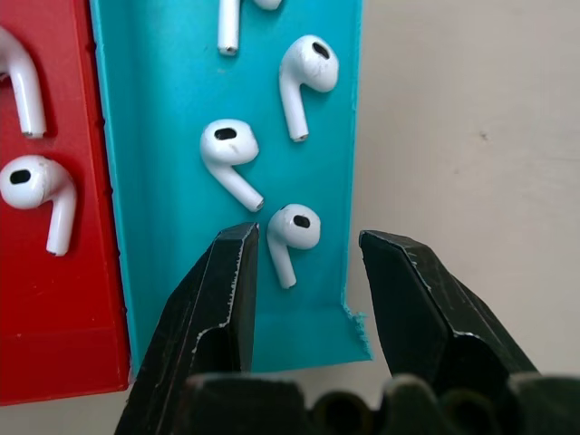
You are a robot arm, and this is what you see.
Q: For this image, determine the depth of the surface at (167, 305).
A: ~6.7 centimeters
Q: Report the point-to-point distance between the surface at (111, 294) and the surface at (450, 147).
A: ~12.9 centimeters
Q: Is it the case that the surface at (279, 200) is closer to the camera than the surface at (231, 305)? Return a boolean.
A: False
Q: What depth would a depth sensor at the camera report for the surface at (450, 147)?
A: ~13.6 centimeters
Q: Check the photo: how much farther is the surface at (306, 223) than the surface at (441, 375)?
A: ~5.7 centimeters
